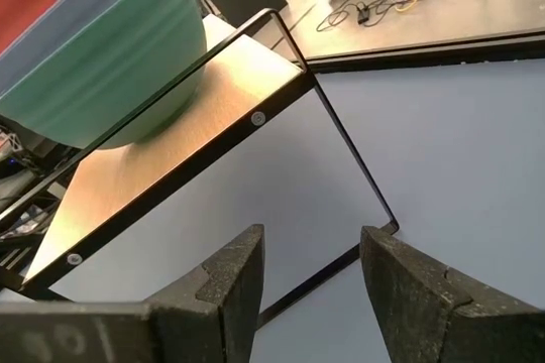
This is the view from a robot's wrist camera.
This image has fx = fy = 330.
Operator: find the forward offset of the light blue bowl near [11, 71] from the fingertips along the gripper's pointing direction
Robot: Close to 7.9 cm.
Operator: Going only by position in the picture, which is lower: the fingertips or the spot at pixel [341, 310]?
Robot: In the picture, the spot at pixel [341, 310] appears lower than the fingertips.
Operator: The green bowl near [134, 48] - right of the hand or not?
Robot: nope
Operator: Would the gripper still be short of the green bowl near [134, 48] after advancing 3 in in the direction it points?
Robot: yep
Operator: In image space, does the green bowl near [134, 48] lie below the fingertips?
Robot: Nope.
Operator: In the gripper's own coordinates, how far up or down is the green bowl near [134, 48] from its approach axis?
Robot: Shift 6.3 cm up.
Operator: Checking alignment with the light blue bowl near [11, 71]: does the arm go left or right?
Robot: I'm going with left.
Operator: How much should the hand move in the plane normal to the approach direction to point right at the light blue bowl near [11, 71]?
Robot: It's 15.2 cm left and 5.2 cm up.
